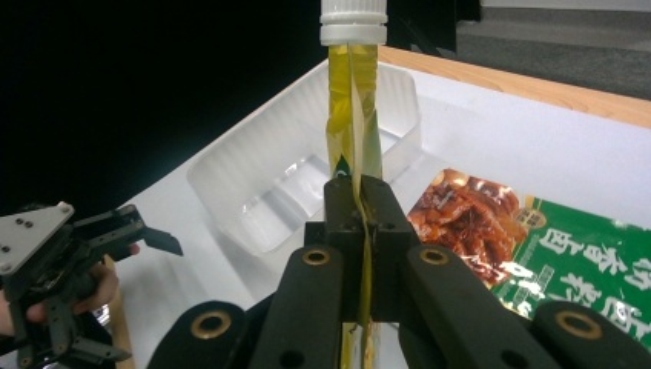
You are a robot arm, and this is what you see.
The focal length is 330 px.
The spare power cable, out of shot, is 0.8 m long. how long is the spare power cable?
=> The spare power cable is 0.8 m long.
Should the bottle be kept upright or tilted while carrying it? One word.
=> Upright
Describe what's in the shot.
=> A black gripper is in front of a white-capped bottle of yellow liquid, with an empty clear tray behind it, a green food packet on the right and another gripper with a hand on the left.
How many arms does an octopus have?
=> Eight arms
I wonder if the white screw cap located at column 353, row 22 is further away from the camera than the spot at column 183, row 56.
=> no
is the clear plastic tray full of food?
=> No, it looks empty.
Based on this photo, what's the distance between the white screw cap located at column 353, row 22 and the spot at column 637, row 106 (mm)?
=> Approximately 404 mm.
